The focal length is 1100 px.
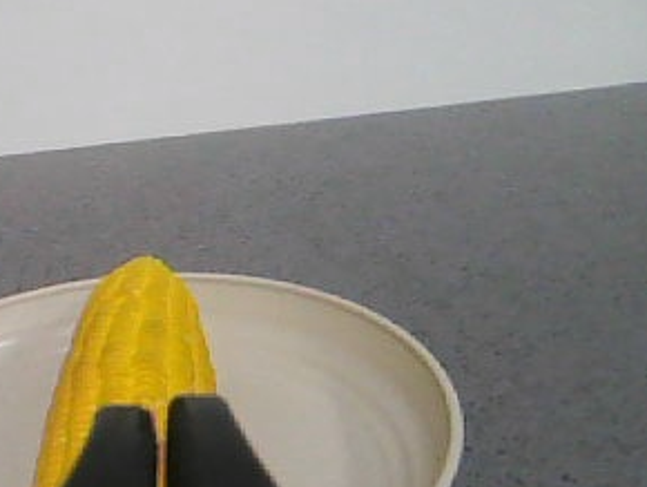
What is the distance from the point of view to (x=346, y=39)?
678 millimetres

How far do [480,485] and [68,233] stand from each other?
10.14 inches

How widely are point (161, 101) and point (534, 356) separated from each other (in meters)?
0.356

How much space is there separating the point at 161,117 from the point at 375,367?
359mm

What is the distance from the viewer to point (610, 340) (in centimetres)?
39.2

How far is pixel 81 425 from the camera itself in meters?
0.282

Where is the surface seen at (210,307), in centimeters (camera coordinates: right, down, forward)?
(-4.1, 2.3, 39.9)

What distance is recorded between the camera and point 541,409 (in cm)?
35.3

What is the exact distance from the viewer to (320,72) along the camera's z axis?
68.3 cm

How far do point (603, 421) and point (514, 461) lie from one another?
3.5cm

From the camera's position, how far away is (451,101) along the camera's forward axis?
698 mm

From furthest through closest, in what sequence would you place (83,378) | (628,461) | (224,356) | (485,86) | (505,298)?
(485,86) > (505,298) > (224,356) > (628,461) > (83,378)

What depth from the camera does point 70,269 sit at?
0.467m

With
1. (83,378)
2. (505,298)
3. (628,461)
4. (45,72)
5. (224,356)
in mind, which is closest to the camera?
(83,378)

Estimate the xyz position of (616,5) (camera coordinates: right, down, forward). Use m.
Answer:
(0.175, -0.145, 0.698)

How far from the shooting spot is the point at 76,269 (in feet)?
1.531

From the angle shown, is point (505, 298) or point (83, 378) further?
point (505, 298)

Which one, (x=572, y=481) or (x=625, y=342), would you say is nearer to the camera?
(x=572, y=481)

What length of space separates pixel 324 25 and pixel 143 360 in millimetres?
408

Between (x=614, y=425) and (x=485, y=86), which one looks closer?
(x=614, y=425)

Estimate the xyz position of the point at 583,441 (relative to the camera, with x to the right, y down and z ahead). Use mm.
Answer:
(74, 57, 336)

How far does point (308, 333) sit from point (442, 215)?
0.142 m

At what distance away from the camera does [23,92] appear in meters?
0.653
